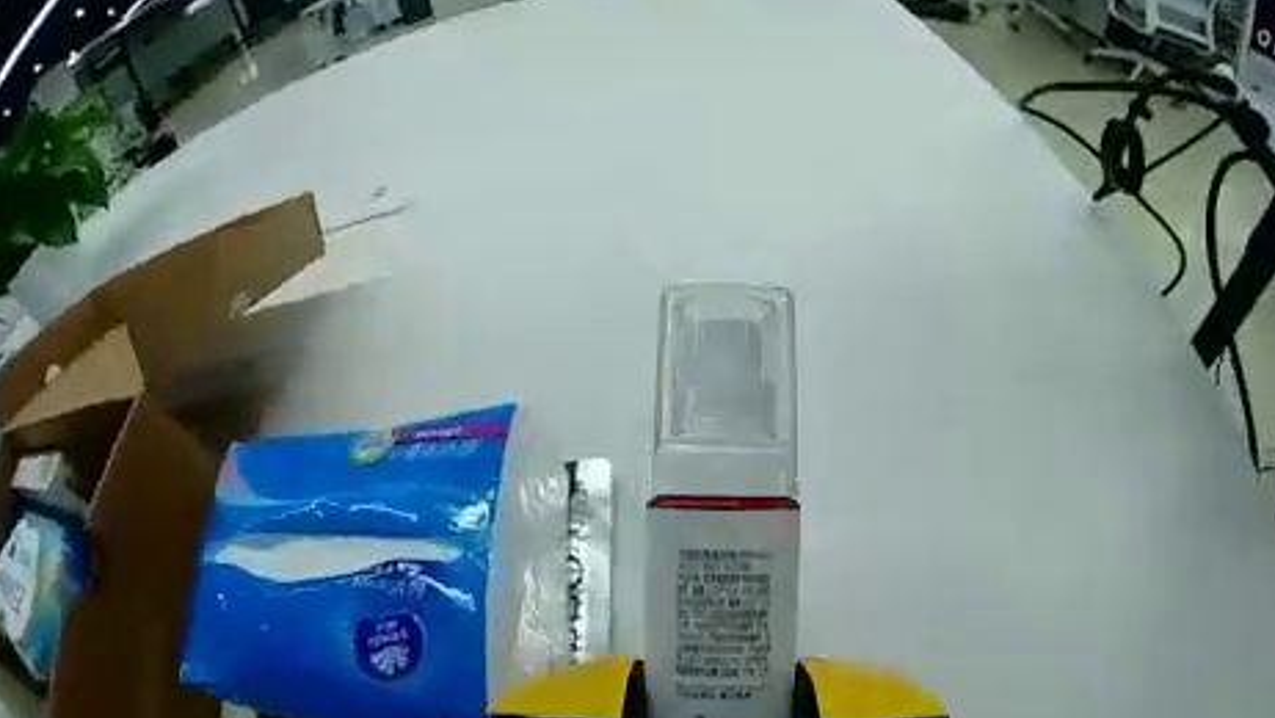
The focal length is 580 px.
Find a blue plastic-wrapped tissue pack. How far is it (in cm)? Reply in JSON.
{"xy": [376, 575], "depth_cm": 12.9}
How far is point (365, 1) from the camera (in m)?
2.955
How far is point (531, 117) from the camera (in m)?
0.411
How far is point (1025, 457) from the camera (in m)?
0.198
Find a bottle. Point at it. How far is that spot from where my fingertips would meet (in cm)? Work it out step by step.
Where the fingertips would meet: pixel (749, 638), depth ≈ 12.8 cm
Bottle: pixel (721, 515), depth ≈ 9.8 cm
Ahead = object depth - fingertip depth = 9.8 - 12.8 = -3.0 cm
Right of the fingertips ≈ -0.8 cm
Down from the fingertips ≈ -3.6 cm
Straight-line distance = sqrt(ahead^2 + right^2 + down^2) = sqrt((-3.0)^2 + (-0.8)^2 + (-3.6)^2) = 4.8 cm
